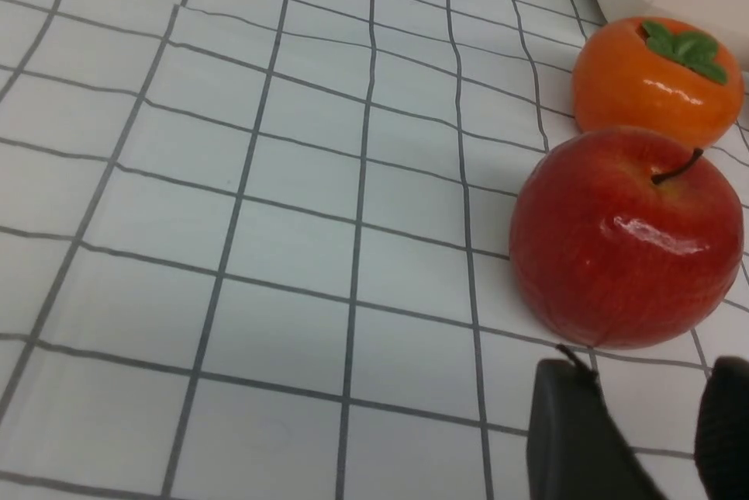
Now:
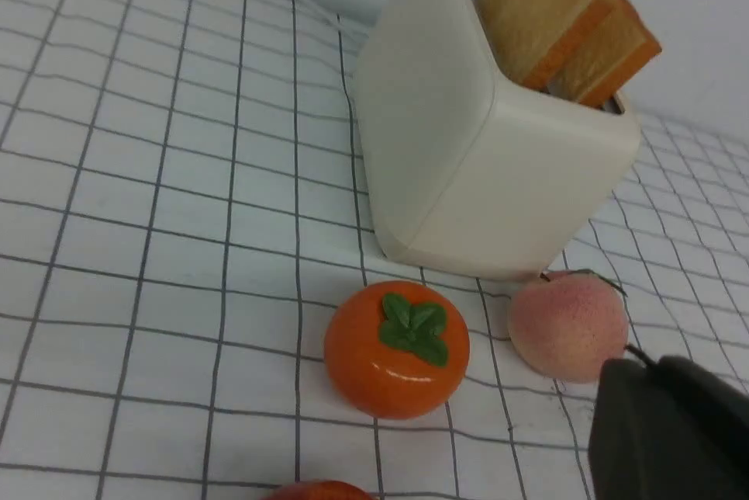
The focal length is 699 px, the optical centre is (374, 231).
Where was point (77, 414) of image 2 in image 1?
[332, 107]
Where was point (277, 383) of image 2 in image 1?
[520, 123]
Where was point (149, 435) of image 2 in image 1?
[402, 136]
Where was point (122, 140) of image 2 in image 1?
out of view
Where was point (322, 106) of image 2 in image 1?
out of view
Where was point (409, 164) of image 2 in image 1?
out of view
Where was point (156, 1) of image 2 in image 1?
out of view
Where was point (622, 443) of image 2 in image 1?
on the gripper
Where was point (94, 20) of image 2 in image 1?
out of view
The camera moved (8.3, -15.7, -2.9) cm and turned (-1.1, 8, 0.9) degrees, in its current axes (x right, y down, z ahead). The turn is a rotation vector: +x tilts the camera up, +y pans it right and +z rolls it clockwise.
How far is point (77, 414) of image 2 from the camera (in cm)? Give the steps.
Same point in image 1: (332, 107)
Lens distortion: small
Without the rotation = (332, 107) rotated by (1.1, -8, -0.9) degrees = (230, 92)
Disparity in y = 92 - 414 = -322 px
Pixels from centre = 92 - 231 = -139 px
Depth = (focal length · move down - pixels from centre · move ahead) / disparity = (699 · (-15.7) - (-139) · (-2.9)) / (-322) = (-10974.3 - 403.1) / (-322) = -11377.4 / (-322) = 35.3 cm
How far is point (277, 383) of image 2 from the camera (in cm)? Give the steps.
Same point in image 1: (520, 123)
Lens distortion: small
Without the rotation = (520, 123) rotated by (1.1, -8, -0.9) degrees = (419, 110)
Disparity in y = 110 - 383 = -273 px
Pixels from centre = 110 - 231 = -121 px
Depth = (focal length · move down - pixels from centre · move ahead) / disparity = (699 · (-15.7) - (-121) · (-2.9)) / (-273) = (-10974.3 - 350.9) / (-273) = -11325.2 / (-273) = 41.5 cm
